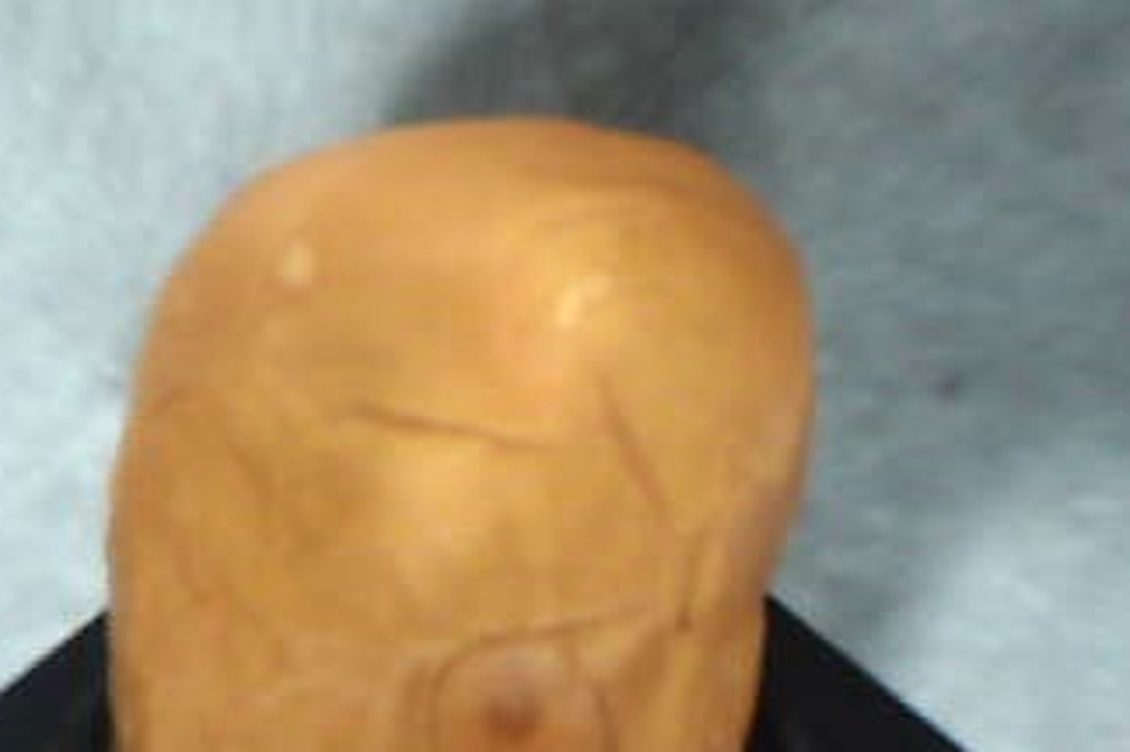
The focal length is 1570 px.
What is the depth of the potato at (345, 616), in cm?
10.1
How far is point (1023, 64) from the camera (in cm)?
13.5
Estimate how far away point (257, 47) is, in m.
0.145
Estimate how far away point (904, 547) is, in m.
0.149
